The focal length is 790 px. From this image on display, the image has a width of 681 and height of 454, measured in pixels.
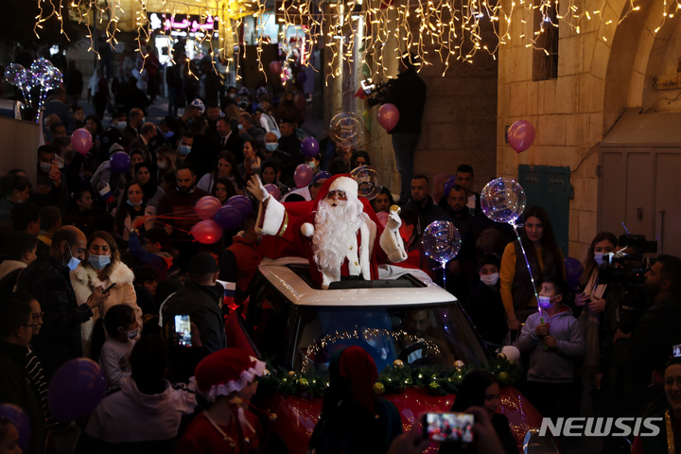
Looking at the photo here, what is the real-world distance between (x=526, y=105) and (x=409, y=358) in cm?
713

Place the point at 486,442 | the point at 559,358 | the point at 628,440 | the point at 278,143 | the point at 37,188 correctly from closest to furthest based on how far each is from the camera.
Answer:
the point at 486,442, the point at 628,440, the point at 559,358, the point at 37,188, the point at 278,143

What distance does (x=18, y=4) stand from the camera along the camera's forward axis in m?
21.0

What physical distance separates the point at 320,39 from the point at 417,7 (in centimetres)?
1318

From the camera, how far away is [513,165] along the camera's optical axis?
39.2ft

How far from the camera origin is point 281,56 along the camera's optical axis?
28891 millimetres

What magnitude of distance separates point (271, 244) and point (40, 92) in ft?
39.4

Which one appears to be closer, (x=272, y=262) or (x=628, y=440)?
(x=628, y=440)

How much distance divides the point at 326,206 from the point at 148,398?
301 centimetres

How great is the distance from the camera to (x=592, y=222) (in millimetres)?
10094

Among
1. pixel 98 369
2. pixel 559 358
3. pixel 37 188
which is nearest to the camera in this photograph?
pixel 98 369

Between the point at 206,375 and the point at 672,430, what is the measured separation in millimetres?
2451

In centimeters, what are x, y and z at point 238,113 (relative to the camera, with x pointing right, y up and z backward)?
(-205, 228, -1592)

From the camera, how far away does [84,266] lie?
258 inches

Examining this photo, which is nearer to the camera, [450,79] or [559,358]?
[559,358]

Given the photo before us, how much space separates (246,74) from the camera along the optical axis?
30250 mm

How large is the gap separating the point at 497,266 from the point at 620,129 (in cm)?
340

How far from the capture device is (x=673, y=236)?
8766 millimetres

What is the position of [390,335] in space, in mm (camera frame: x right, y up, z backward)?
(340, -741, -5402)

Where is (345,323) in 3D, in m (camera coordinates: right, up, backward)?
(0.04, -0.65, -5.36)

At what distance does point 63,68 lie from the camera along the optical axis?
23.2 m

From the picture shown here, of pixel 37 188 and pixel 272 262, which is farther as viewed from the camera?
pixel 37 188

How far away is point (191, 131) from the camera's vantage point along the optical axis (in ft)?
44.5
